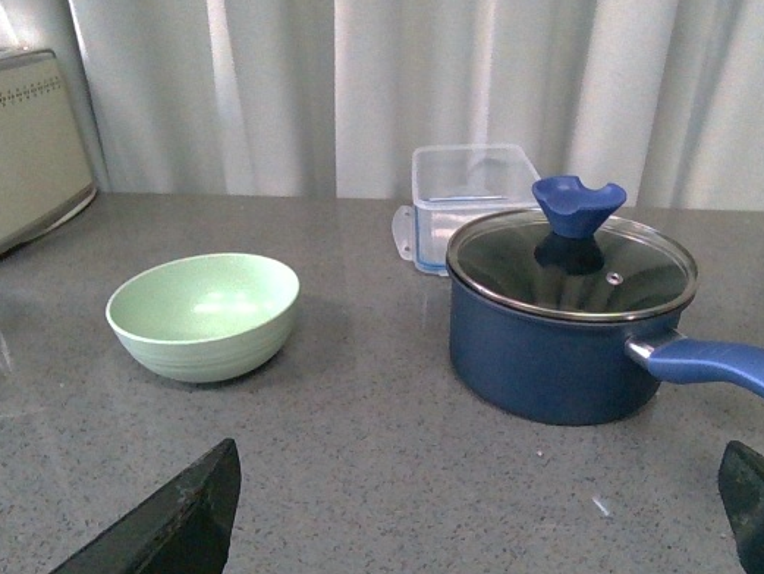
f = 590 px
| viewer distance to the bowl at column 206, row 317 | 49 centimeters |
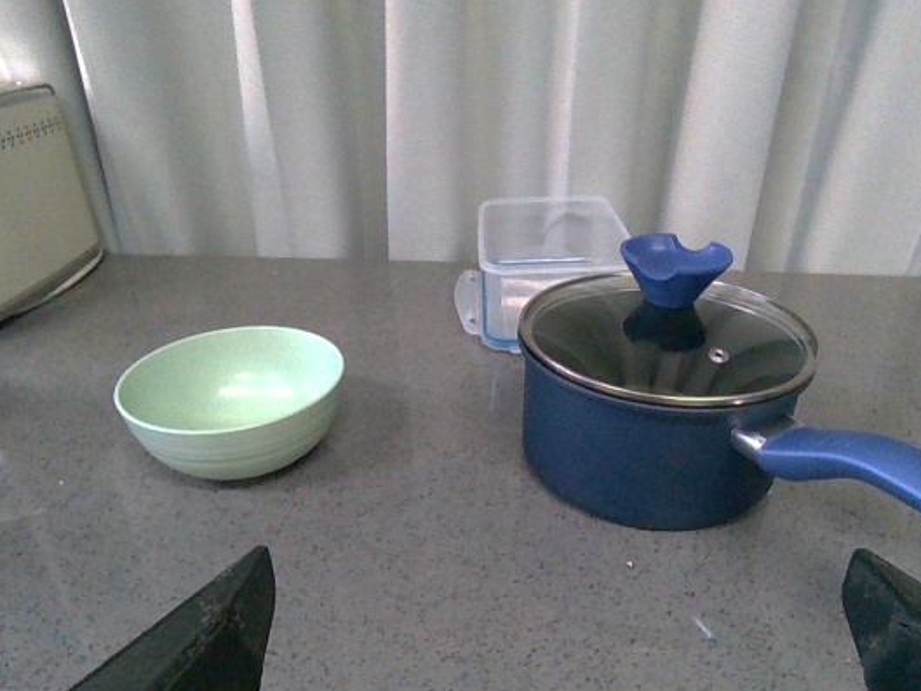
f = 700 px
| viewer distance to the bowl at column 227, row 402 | 48 centimeters |
